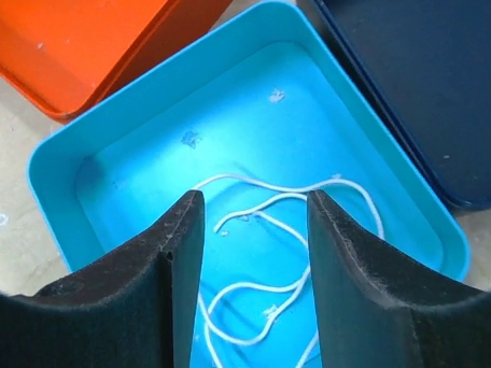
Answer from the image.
The approach depth from the fingertips to the light blue tray @ <249, 108> is about 5 in.
